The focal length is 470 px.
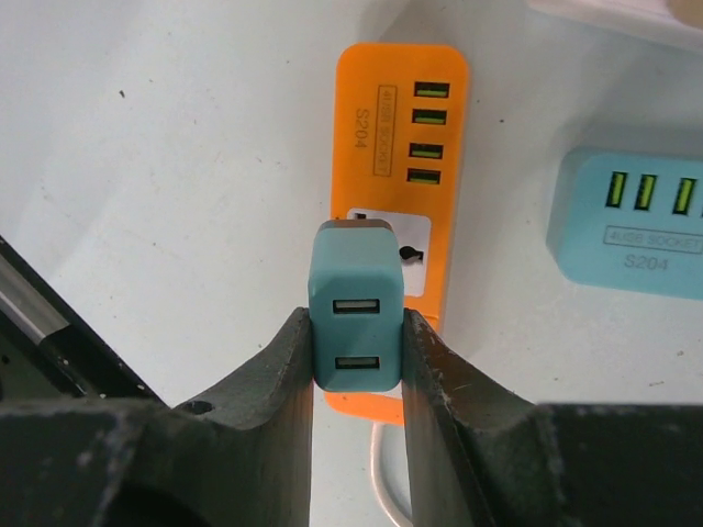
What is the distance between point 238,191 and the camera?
23.3cm

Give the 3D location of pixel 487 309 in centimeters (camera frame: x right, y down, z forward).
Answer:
(6.3, 2.1, 21.7)

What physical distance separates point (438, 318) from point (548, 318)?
0.057 metres

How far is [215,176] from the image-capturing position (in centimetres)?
23.4

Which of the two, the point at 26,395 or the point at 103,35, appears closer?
the point at 103,35

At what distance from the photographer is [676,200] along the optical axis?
0.521 ft

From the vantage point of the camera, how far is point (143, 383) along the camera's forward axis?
0.292 meters

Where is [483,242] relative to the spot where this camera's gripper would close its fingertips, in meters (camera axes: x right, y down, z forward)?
(0.056, -0.027, 0.059)

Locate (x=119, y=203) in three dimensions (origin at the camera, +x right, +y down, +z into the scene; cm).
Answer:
(-12.4, -3.2, 25.4)

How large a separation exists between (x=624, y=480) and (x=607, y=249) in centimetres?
15.7

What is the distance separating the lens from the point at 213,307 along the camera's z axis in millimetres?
257

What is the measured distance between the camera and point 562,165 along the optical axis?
0.616 ft

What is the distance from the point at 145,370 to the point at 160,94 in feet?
0.517

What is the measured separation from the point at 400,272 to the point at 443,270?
0.065 m

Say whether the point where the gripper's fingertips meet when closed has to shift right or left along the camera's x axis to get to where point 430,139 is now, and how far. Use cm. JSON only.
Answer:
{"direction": "right", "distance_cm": 2.6}

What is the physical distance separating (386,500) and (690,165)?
214 millimetres

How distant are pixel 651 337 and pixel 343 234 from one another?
150mm

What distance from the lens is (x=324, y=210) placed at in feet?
0.735

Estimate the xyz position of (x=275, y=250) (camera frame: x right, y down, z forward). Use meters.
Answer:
(-0.038, -0.006, 0.237)

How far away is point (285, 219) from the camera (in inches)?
9.08

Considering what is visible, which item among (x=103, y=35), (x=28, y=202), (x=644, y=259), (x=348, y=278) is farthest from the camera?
(x=28, y=202)

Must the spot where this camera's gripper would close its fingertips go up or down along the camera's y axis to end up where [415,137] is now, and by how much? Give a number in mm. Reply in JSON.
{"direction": "up", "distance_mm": 64}

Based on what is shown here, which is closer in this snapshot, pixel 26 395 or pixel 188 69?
pixel 188 69

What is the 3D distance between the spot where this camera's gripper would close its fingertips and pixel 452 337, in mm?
90

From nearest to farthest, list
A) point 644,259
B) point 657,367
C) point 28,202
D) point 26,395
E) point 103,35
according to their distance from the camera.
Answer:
point 644,259 < point 657,367 < point 103,35 < point 28,202 < point 26,395

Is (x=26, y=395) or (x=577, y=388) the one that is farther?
(x=26, y=395)

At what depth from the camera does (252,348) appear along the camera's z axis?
258 millimetres
